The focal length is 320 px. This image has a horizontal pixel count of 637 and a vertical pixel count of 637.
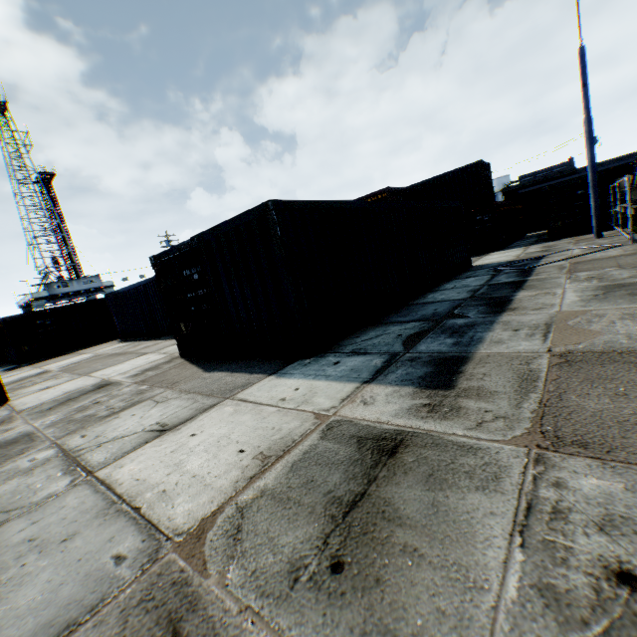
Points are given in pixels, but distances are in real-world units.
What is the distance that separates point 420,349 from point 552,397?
2255 millimetres

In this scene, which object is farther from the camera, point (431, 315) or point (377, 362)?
point (431, 315)

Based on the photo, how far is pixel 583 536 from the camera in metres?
1.68

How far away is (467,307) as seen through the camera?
729cm

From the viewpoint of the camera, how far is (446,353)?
4723 mm

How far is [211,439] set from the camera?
378 centimetres

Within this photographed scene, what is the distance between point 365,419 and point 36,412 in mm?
7687

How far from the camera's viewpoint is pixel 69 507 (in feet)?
10.1

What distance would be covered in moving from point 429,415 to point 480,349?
191 cm

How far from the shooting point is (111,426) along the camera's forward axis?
5012 mm

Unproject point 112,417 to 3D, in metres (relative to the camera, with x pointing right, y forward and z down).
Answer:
(-3.51, 5.43, 1.69)

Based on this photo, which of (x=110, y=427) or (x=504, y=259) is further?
(x=504, y=259)

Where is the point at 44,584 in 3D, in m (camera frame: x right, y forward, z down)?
(-1.90, 2.21, 1.85)

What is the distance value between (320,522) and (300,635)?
67cm

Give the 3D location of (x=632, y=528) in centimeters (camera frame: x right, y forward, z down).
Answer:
(164, 167, 110)

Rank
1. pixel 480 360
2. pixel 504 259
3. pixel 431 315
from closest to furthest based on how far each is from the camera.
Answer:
pixel 480 360 → pixel 431 315 → pixel 504 259

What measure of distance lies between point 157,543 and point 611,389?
4.01m

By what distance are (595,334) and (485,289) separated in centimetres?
493

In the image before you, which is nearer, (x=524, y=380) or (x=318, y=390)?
(x=524, y=380)

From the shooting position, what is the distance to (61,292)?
46.4 meters

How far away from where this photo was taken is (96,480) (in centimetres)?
347

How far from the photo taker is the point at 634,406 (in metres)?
2.60

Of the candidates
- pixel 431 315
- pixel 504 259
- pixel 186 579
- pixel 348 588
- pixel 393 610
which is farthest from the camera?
pixel 504 259
